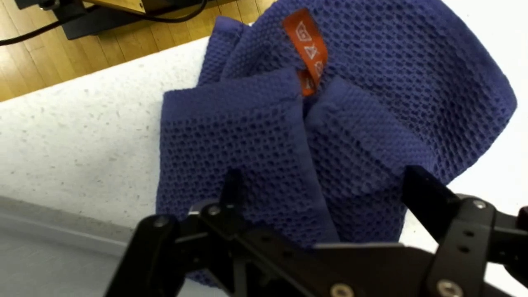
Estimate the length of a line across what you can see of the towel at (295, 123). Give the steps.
True size: about 19.6 cm
Edge pixels: (160, 123), (507, 123)
Size in the image = 507 - 160 = 347 px
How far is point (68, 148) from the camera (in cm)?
19.6
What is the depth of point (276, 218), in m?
0.159
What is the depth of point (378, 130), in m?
0.155
